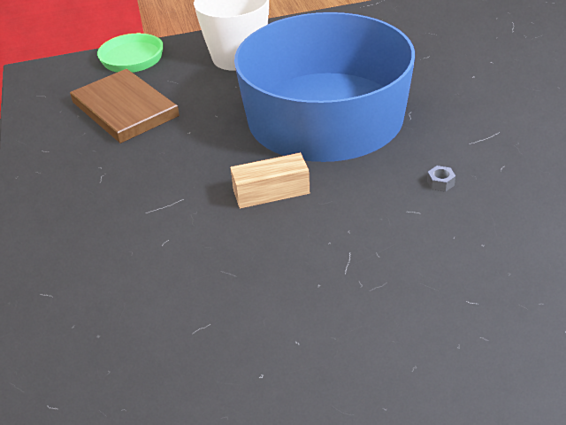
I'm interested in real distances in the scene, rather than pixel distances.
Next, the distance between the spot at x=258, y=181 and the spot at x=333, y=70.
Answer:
0.17 m
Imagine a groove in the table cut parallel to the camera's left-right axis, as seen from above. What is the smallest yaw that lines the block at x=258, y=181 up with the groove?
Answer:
15°
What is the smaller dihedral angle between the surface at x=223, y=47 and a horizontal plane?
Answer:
79°
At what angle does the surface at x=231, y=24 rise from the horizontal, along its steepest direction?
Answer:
83°
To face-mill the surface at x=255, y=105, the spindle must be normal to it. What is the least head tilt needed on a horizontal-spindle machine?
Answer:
6°
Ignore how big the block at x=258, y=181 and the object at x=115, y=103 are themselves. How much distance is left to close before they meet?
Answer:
0.10 m
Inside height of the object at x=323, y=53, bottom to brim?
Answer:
0.05 m
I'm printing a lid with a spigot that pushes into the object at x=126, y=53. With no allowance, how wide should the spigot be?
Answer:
0.05 m
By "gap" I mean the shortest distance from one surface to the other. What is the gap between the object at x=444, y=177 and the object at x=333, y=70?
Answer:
0.05 m
